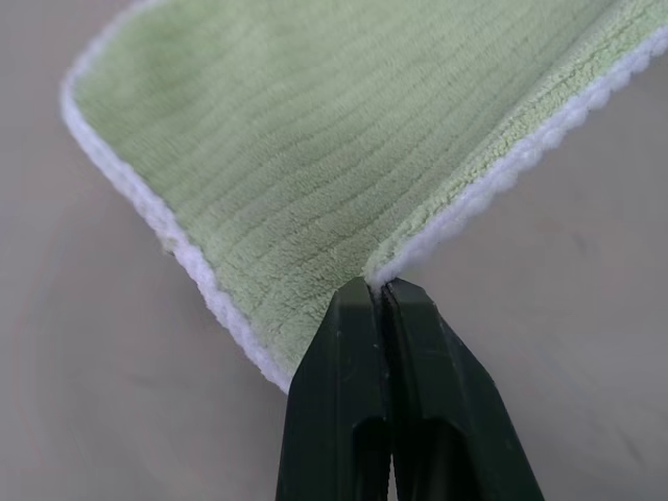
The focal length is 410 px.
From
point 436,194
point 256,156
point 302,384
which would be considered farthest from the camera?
point 256,156

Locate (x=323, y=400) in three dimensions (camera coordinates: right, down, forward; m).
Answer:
(-0.002, 0.022, 0.060)

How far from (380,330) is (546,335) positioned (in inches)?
4.06

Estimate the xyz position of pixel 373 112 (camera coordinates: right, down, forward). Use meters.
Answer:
(0.013, -0.045, 0.132)

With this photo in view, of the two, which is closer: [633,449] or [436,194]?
[436,194]

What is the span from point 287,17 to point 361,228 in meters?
0.091

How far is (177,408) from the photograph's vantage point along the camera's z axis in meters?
0.132

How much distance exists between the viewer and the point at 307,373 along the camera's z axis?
0.213 ft

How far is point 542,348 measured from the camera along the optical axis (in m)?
0.151

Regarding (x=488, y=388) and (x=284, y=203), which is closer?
(x=488, y=388)

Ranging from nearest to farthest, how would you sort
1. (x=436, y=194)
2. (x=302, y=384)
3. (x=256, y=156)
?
(x=302, y=384)
(x=436, y=194)
(x=256, y=156)

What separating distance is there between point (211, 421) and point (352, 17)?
14.7 centimetres

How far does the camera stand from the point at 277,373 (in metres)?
0.100

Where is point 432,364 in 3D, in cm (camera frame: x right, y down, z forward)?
(1.5, 1.8, 6.4)

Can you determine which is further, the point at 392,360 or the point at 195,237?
the point at 195,237

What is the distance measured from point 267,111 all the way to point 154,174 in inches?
1.64

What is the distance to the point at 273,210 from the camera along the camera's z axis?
0.117 meters

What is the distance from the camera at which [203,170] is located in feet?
0.419

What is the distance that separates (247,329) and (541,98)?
8.9 centimetres

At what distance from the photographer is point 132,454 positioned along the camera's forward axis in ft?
0.433

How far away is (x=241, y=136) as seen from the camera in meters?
0.133

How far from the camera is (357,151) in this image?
125mm
